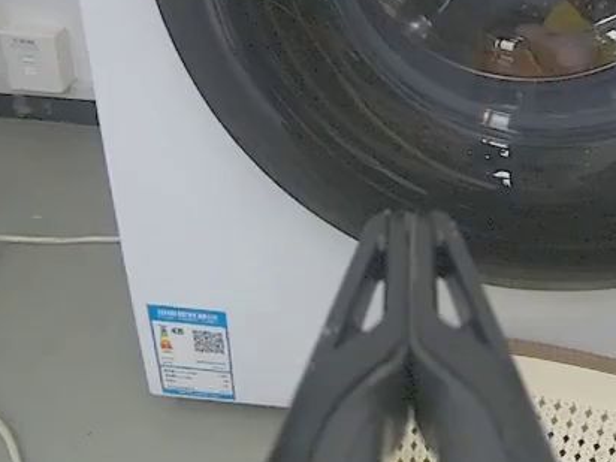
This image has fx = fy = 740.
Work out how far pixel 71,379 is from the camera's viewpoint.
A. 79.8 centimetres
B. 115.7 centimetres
A.
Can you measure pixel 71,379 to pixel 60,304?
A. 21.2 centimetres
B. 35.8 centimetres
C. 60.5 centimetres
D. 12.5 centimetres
D.
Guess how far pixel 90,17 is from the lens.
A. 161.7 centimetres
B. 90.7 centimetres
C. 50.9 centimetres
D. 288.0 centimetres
C.
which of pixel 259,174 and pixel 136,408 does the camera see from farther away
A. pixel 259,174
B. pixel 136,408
B.
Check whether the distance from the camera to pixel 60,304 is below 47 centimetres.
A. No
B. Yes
A.
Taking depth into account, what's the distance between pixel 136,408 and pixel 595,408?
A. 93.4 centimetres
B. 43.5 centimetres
B.
